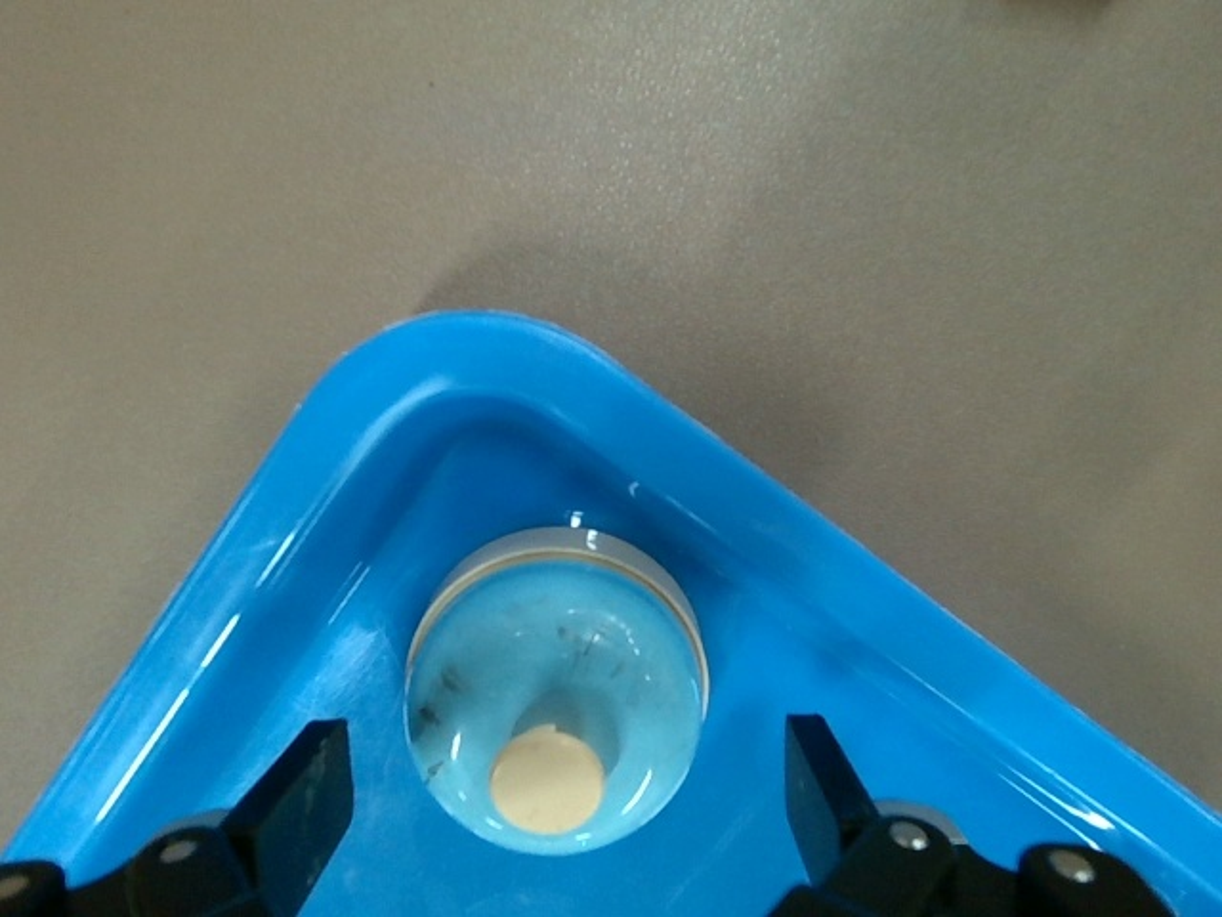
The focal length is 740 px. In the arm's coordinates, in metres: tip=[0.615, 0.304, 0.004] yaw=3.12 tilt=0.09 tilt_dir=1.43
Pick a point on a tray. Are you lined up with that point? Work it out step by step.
Tray: at (287, 554)
Spot straight below the gripper: (566, 730)
Gap right in the picture ≈ -0.045 m
Gap up in the picture ≈ 0.051 m
Picture right, in the arm's axes = (cos(yaw), sin(yaw)) = (cos(3.12), sin(3.12)) = (-1.000, 0.022)
Picture up, in the arm's axes = (-sin(yaw), cos(yaw)) = (-0.022, -1.000)
Move = gap right × picture right + gap up × picture up = -0.045 × (-1.000, 0.022) + 0.051 × (-0.022, -1.000) = (0.044, -0.052) m
New position = tip + move = (0.615, 0.304) + (0.044, -0.052) = (0.659, 0.252) m
Length of the move = √(0.044² + (-0.052)²) = 0.068 m
Lined up (within 0.02 m)? 0.068 ≥ 0.02, so no
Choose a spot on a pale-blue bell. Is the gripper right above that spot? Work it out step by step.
Pale-blue bell: at (556, 692)
Spot straight below the gripper: (566, 730)
Gap right in the picture ≈ 0.000 m
Gap up in the picture ≈ 0.026 m
Picture right, in the arm's axes = (cos(yaw), sin(yaw)) = (cos(3.12), sin(3.12)) = (-1.000, 0.022)
Picture up, in the arm's axes = (-sin(yaw), cos(yaw)) = (-0.022, -1.000)
Move = gap right × picture right + gap up × picture up = 0.000 × (-1.000, 0.022) + 0.026 × (-0.022, -1.000) = (-0.001, -0.026) m
New position = tip + move = (0.615, 0.304) + (-0.001, -0.026) = (0.614, 0.278) m
Length of the move = √((-0.001)² + (-0.026)²) = 0.026 m
Lined up (within 0.02 m)? 0.026 ≥ 0.02, so no
